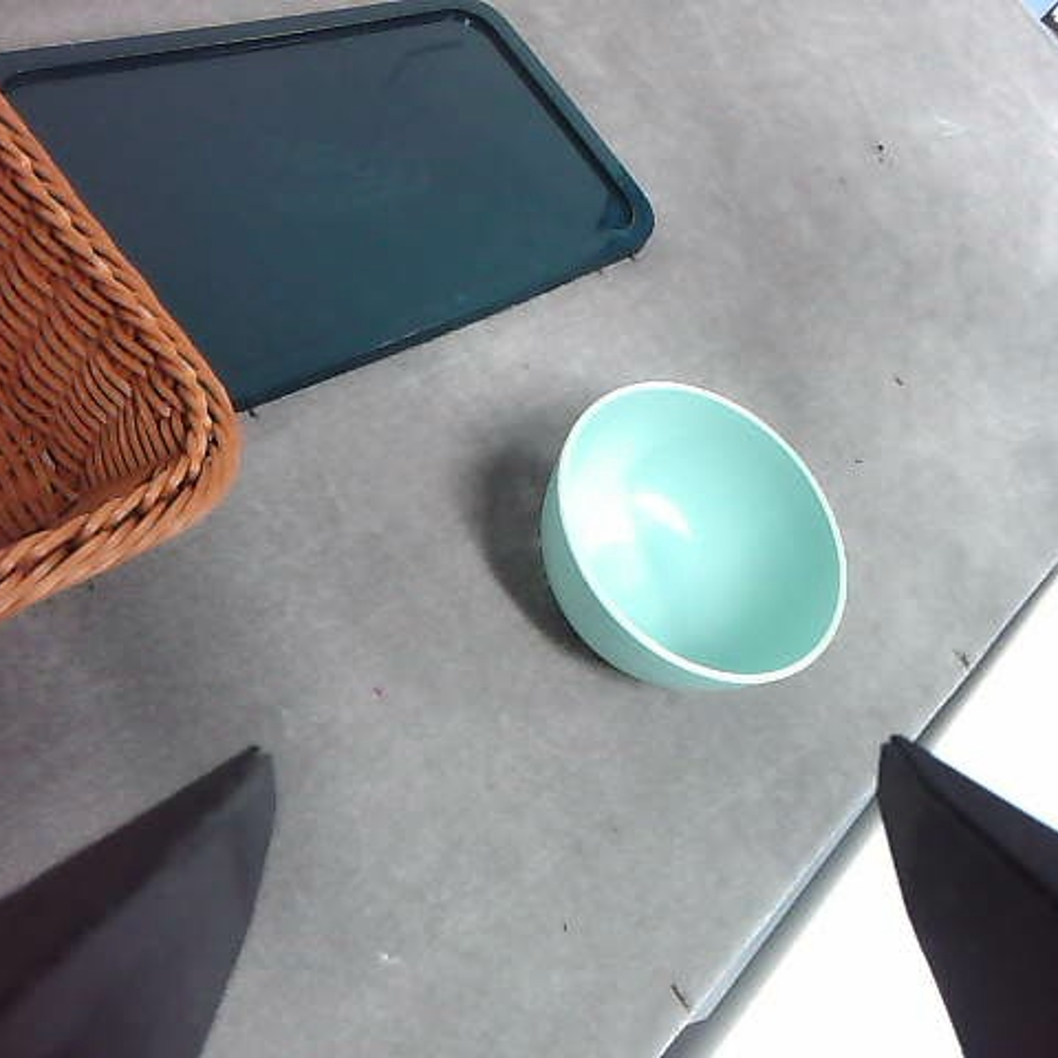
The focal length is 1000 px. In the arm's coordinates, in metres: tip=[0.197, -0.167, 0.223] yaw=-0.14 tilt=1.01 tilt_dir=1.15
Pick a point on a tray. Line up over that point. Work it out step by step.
Tray: pixel (303, 186)
Spot straight below the gripper: (299, 1017)
Gap right in the image ≈ -0.048 m
Gap up in the image ≈ 0.303 m
Image right, in the arm's axes = (cos(yaw), sin(yaw)) = (cos(-0.14), sin(-0.14)) = (0.990, -0.140)
Image up, in the arm's axes = (-sin(yaw), cos(yaw)) = (0.140, 0.990)
Move = gap right × image right + gap up × image up = -0.048 × (0.990, -0.140) + 0.303 × (0.140, 0.990) = (-0.005, 0.307) m
Target = tip + move = (0.197, -0.167) + (-0.005, 0.307) = (0.192, 0.140) m
Distance to move = √((-0.005)² + 0.307²) = 0.307 m
Lined up before moving (within 0.02 m)? 0.307 ≥ 0.02, so no
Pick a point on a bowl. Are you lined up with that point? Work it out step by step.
Bowl: pixel (697, 536)
Spot straight below the gripper: (299, 1017)
Gap right in the image ≈ 0.133 m
Gap up in the image ≈ 0.186 m
Image right, in the arm's axes = (cos(yaw), sin(yaw)) = (cos(-0.14), sin(-0.14)) = (0.990, -0.140)
Image up, in the arm's axes = (-sin(yaw), cos(yaw)) = (0.140, 0.990)
Move = gap right × image right + gap up × image up = 0.133 × (0.990, -0.140) + 0.186 × (0.140, 0.990) = (0.158, 0.166) m
Target = tip + move = (0.197, -0.167) + (0.158, 0.166) = (0.355, -0.001) m
Distance to move = √(0.158² + 0.166²) = 0.229 m
Lined up (within 0.02 m)? 0.229 ≥ 0.02, so no
